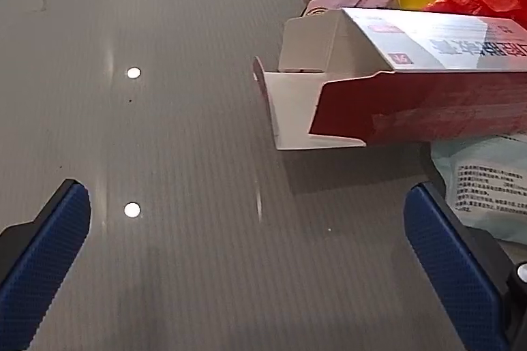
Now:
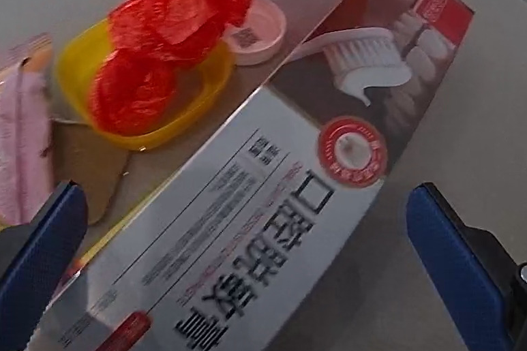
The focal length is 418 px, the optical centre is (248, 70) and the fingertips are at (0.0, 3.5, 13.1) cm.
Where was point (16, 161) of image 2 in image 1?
out of view
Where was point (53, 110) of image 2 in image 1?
out of view
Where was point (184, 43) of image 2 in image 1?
[495, 14]
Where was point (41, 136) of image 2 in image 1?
[383, 1]
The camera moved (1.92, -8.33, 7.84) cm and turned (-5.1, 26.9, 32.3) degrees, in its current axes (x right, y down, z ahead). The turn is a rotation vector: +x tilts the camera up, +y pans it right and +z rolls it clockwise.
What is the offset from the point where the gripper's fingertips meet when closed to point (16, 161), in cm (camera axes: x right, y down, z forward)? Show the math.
In image 1: out of view, so can't triangulate
Depth: about 13.9 cm
Right of the camera: about -8.9 cm
Down from the camera: about 3.5 cm
From the fingertips = (right, down, depth) - fingertips = (-8.9, 3.5, 13.9) - (0.0, 3.5, 13.1) = (-8.9, 0.0, 0.8) cm
Between the fingers? no
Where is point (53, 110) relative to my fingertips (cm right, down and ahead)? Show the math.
In image 1: out of view, so can't triangulate
Depth: about 17.6 cm
Right of the camera: about -8.9 cm
Down from the camera: about 1.9 cm
From the fingertips = (right, down, depth) - fingertips = (-8.9, 1.9, 17.6) - (0.0, 3.5, 13.1) = (-8.9, -1.6, 4.5) cm
Between the fingers? no
